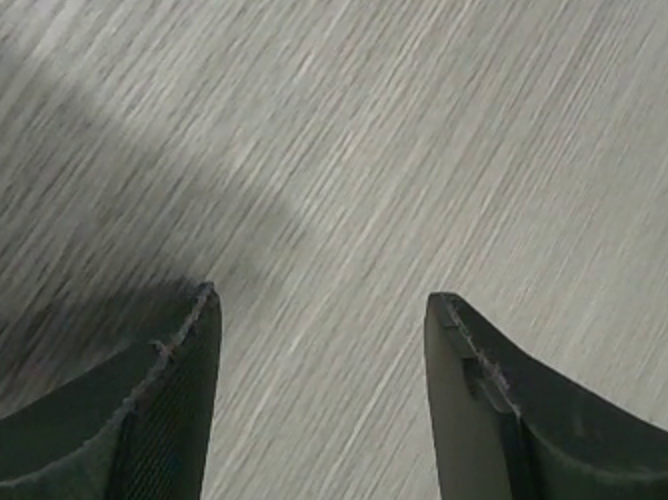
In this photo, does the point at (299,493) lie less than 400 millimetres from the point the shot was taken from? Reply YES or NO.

YES

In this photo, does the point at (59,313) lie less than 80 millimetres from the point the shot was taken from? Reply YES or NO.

NO

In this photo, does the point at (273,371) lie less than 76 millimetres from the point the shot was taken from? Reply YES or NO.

NO

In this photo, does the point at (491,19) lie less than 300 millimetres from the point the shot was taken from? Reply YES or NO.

YES

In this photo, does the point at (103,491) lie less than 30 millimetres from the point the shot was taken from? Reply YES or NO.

NO

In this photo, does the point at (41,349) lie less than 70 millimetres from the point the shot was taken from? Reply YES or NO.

NO

